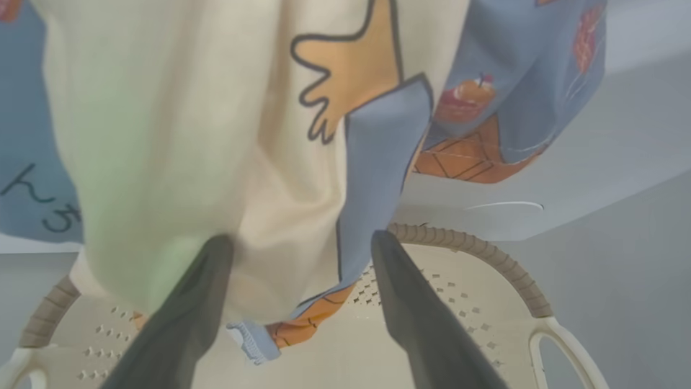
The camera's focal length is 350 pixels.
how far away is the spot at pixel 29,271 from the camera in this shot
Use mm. 274 millimetres
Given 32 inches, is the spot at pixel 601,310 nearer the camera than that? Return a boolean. true
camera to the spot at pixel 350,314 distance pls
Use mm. 326 millimetres
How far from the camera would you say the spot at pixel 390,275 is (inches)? 3.4 inches
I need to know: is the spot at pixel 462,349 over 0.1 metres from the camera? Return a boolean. false
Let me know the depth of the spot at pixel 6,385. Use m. 0.130 metres
